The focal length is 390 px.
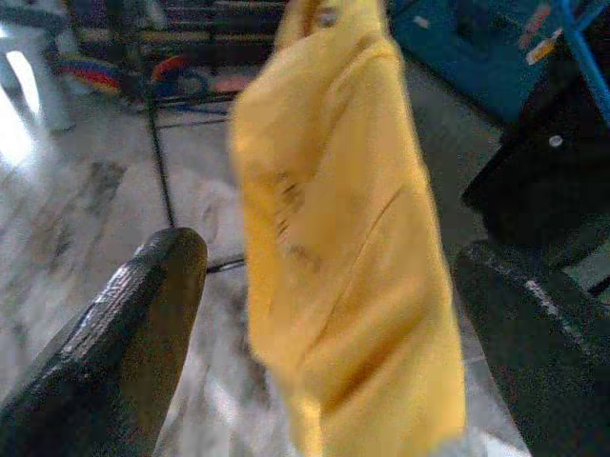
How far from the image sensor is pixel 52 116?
1.131m

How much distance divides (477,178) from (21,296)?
3.065 ft

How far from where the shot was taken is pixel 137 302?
66 millimetres

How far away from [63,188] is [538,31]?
3.769 ft

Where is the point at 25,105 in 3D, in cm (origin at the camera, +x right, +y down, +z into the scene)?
(-88.7, -38.3, 121.3)

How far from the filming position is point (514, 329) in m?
0.076

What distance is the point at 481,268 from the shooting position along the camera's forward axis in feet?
0.290

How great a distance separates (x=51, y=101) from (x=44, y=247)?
46.7 cm

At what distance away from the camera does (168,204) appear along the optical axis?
2.757ft

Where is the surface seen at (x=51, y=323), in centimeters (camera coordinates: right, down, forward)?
(-53.2, 19.9, 80.3)

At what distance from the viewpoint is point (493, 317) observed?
8.4cm

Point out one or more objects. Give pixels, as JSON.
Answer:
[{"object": "yellow garment", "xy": [343, 238]}]

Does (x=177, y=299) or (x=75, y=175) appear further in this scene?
(x=75, y=175)

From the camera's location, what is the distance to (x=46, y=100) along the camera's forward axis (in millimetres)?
1100

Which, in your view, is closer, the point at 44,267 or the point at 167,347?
the point at 167,347

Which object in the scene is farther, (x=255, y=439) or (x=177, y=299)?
(x=255, y=439)

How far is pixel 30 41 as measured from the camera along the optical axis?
1.000 meters

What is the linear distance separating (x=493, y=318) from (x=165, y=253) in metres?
0.070
